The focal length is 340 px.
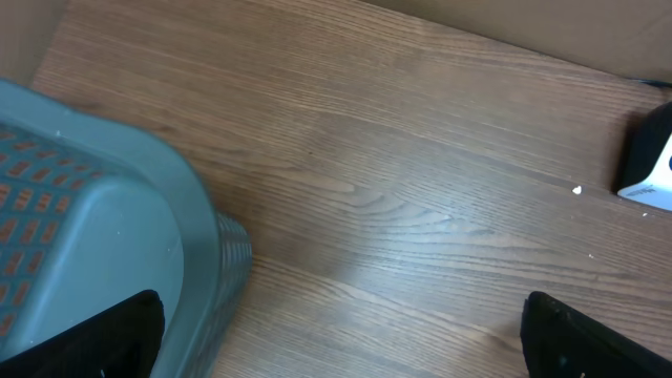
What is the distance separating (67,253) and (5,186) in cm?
12.6

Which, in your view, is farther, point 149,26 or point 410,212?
point 149,26

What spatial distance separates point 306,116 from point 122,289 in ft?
1.043

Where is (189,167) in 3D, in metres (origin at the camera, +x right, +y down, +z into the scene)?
(-0.073, -0.011, 0.168)

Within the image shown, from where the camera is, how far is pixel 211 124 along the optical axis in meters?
0.461

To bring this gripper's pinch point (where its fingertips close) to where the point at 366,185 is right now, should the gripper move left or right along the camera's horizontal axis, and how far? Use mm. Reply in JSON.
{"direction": "right", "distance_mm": 39}

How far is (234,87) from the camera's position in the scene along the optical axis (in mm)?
467

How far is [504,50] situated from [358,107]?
21.8 cm

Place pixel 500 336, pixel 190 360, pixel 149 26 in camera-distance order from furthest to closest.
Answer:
1. pixel 149 26
2. pixel 500 336
3. pixel 190 360

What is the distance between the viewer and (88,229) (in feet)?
1.396

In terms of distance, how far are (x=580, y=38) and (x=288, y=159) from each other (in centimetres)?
39.9

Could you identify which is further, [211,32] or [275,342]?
[211,32]

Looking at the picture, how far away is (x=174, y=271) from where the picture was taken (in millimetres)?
418

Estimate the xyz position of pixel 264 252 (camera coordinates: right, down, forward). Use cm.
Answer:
(-9.5, 8.0, 43.8)

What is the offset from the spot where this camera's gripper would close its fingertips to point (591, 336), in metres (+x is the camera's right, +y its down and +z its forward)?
(0.051, -0.005, -0.029)

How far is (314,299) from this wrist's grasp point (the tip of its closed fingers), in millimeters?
352

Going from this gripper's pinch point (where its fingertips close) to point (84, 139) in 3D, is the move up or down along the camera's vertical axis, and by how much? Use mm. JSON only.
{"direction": "up", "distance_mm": 60}

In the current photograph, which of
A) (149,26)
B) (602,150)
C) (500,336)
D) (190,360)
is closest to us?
(190,360)

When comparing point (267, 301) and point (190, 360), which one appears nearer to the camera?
point (190, 360)

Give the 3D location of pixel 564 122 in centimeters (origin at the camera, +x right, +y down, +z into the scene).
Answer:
(30.4, -9.2, 45.4)

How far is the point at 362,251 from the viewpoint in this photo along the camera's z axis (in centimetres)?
43.7

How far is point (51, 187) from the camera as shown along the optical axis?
376 millimetres

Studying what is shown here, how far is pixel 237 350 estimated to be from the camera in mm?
423

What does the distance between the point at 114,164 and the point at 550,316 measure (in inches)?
7.80

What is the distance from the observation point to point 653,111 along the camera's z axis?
418 millimetres

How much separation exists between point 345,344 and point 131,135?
0.353 m

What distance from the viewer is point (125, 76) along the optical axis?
47.2 centimetres
